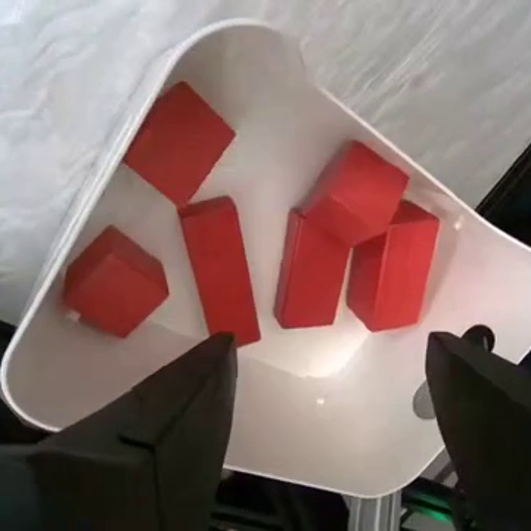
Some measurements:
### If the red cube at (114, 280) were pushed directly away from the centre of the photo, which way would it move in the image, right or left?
left

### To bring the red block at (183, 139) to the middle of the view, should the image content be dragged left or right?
right

